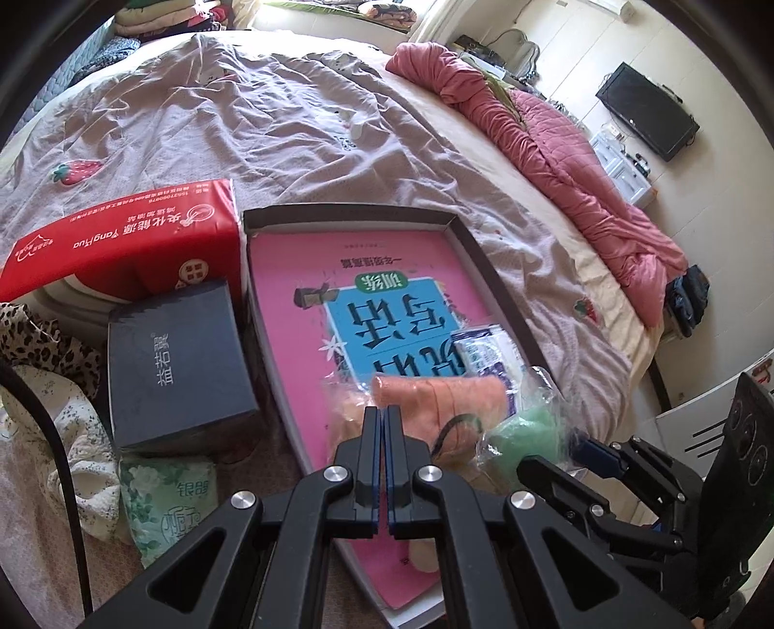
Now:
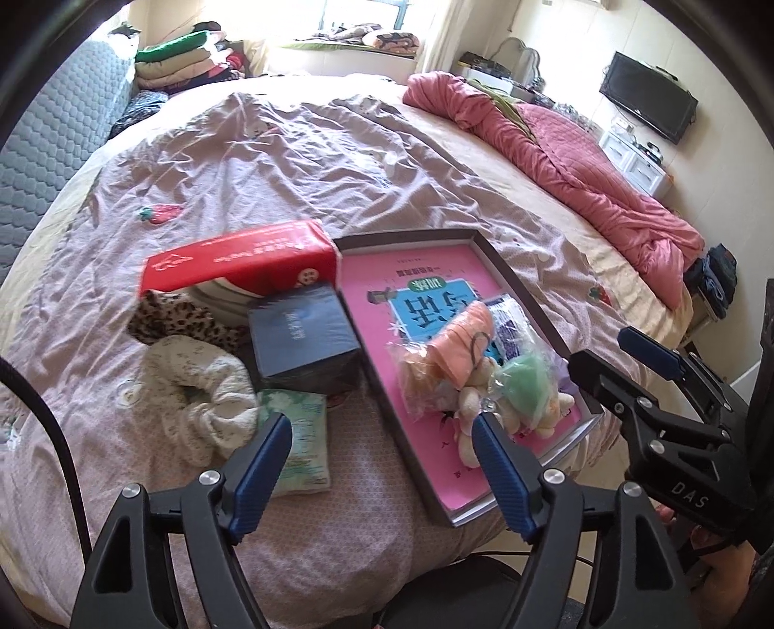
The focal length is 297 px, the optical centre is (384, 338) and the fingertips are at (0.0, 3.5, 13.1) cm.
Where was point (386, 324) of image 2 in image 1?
[317, 341]
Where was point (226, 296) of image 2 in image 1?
[81, 302]
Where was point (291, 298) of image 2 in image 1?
[166, 307]
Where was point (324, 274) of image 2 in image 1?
[219, 267]
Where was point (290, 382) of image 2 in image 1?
[161, 448]
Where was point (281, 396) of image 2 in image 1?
[147, 473]
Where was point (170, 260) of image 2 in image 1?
[33, 245]
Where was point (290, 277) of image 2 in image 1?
[166, 272]
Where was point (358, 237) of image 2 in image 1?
[294, 208]
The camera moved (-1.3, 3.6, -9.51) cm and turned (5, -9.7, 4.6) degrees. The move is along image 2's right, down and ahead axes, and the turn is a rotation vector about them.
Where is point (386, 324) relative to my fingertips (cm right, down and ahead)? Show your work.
Match in image 1: (317, 341)
Lens distortion: small
Without the rotation = (317, 341) rotated by (-5, 9.7, -4.6) degrees = (370, 370)
Shift in y = 370 − 324 = 46 px
Pixels from centre = 370 − 338 = 32 px
Depth = (focal length × move down − pixels from centre × move ahead) / shift = (297 × 3.6 − 32 × (-9.51)) / 46 = (1069.2 − (-304.32)) / 46 = 1373.52 / 46 = 29.9 cm
Right of the camera = (x − centre x) × depth / focal length = (386 − 384) × 29.9 / 297 = 0.2 cm
Down from the camera = (y − centre y) × depth / focal length = (324 − 338) × 29.9 / 297 = -1.4 cm
From the fingertips = (right, down, depth) − fingertips = (0.2, -1.4, 29.9) − (0.0, 3.5, 13.1) = (0.2, -4.9, 16.8) cm
Between the fingers? no
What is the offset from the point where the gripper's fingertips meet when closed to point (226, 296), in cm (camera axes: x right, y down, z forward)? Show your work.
Match in image 1: (81, 302)
Lens distortion: too large to triangulate
Depth ≈ 21.2 cm
Right of the camera ≈ -12.6 cm
Down from the camera ≈ -3.3 cm
From the fingertips = (right, down, depth) − fingertips = (-12.6, -3.3, 21.2) − (0.0, 3.5, 13.1) = (-12.6, -6.8, 8.1) cm
Between the fingers? no
